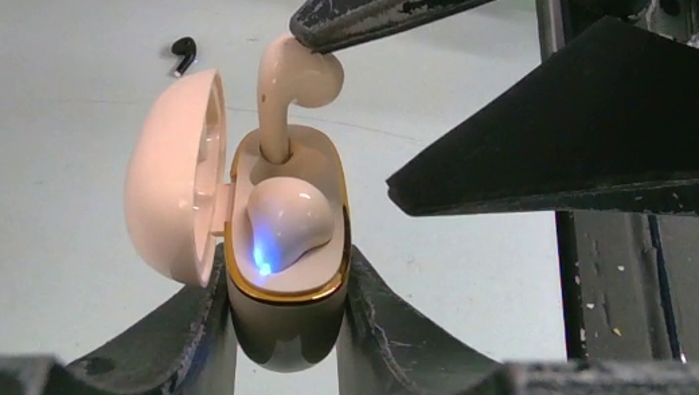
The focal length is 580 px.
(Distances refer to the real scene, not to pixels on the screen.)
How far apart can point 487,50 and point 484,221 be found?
157 mm

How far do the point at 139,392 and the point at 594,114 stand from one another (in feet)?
0.327

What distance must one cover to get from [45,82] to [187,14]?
0.394 ft

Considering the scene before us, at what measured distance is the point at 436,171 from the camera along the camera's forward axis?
0.142 metres

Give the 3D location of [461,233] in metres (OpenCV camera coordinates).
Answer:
(0.074, 0.023, 0.394)

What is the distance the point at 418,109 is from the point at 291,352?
0.350m

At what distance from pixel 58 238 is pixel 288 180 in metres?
0.292

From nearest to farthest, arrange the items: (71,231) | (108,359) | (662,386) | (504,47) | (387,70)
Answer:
(662,386)
(108,359)
(71,231)
(387,70)
(504,47)

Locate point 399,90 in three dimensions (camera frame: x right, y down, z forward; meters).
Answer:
(0.037, -0.081, 0.443)

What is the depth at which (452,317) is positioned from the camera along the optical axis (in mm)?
365

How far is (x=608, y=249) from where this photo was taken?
0.405 meters

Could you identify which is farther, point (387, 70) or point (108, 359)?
point (387, 70)

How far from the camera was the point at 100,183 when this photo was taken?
362mm

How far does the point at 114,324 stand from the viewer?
0.324 metres

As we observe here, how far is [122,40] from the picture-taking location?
1.373 ft

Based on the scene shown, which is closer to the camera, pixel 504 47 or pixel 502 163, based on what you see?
pixel 502 163

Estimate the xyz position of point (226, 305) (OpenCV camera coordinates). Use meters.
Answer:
(-0.024, 0.021, 0.110)

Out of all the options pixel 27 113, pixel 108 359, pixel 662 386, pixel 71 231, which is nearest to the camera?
pixel 662 386

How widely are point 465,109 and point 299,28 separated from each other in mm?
349

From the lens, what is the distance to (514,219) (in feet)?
1.338

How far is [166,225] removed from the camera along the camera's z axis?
87mm

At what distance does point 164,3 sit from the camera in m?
0.443
